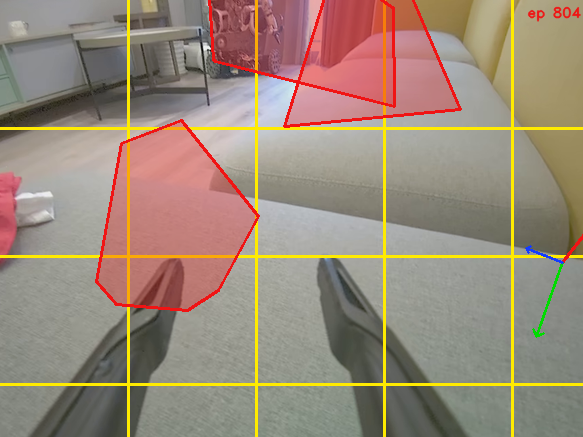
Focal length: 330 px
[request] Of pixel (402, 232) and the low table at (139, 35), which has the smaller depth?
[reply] Going with pixel (402, 232).
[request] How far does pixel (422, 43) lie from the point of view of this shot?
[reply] 1.8 m.
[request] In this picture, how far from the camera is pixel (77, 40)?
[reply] Roughly 1.8 m from the viewpoint.
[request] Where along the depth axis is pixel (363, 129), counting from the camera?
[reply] Estimated at 0.6 m.
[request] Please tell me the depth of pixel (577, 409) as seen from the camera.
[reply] 0.2 m, roughly.
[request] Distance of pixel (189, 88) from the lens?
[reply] It's about 2.4 m away.
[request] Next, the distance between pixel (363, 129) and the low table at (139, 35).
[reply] ~1.9 m
